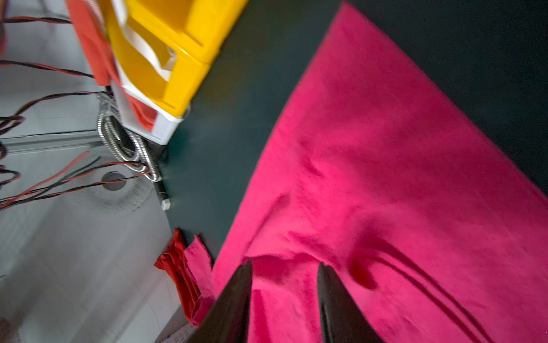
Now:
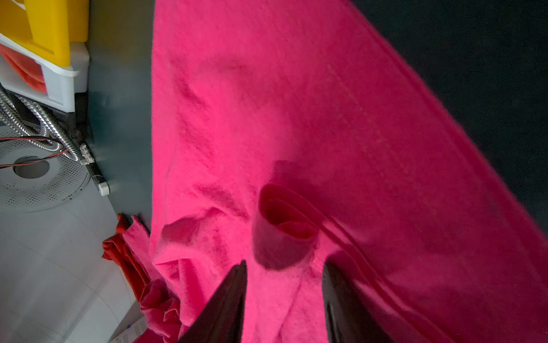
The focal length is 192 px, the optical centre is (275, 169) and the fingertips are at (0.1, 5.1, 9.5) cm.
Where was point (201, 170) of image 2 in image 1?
[304, 224]
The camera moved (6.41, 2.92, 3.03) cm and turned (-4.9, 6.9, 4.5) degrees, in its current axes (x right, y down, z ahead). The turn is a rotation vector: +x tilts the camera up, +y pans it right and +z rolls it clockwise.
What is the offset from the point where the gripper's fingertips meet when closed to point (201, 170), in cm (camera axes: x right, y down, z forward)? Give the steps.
Match in image 1: (304, 224)
Lens distortion: small
Without the rotation = (304, 224) rotated by (4.9, -6.9, -4.5) degrees = (284, 205)
Disparity in x = 284 - 201 = 83 px
Pixels from centre = 284 - 275 = 9 px
Depth = (focal length × move right - pixels from centre × move ahead) / disparity = (192 × 6.41 - 9 × 3.03) / 83 = (1230.72 - 27.27) / 83 = 1203.45 / 83 = 14.5 cm
Right of the camera = (x - centre x) × depth / focal length = (201 - 275) × 14.5 / 192 = -5.6 cm
Down from the camera = (y - centre y) × depth / focal length = (170 - 169) × 14.5 / 192 = 0.1 cm
From the fingertips = (right, down, depth) - fingertips = (-5.6, 0.1, 14.5) - (0.1, 5.1, 9.5) = (-5.7, -5.0, 5.0) cm
Between the fingers? no
